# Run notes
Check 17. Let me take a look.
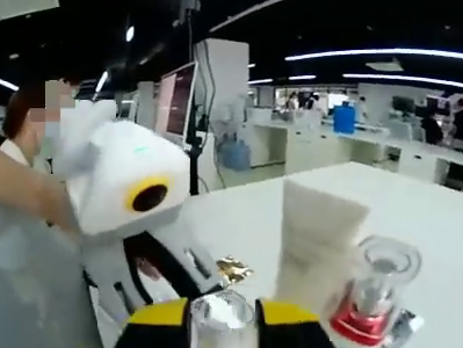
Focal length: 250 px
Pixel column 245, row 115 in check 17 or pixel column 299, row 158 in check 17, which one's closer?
Pixel column 299, row 158 in check 17.

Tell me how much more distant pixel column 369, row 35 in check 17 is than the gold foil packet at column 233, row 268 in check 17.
2.98 m.

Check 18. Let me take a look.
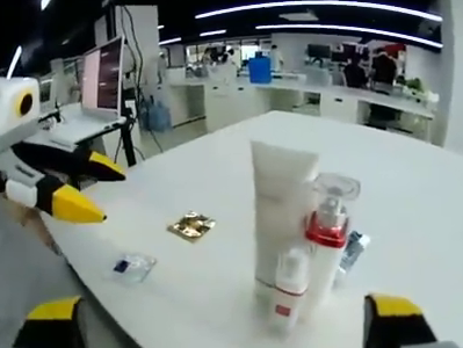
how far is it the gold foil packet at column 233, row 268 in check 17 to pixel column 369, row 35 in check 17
4.70 m.

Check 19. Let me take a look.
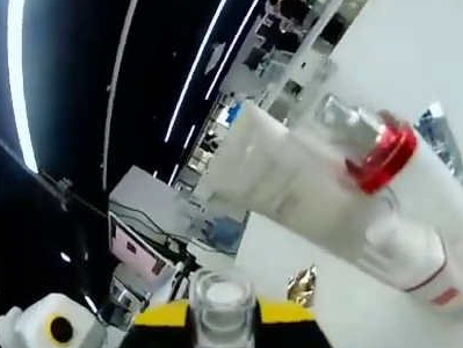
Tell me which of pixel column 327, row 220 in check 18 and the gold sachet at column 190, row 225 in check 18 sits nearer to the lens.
Pixel column 327, row 220 in check 18.

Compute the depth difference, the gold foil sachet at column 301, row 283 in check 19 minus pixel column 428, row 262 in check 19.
0.23 m.

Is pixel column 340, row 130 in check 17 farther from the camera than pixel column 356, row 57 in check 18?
Nope.

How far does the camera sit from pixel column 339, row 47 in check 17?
4.02 m.

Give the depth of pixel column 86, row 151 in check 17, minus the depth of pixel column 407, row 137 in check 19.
0.04 m.

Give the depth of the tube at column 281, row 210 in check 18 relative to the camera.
0.21 m.

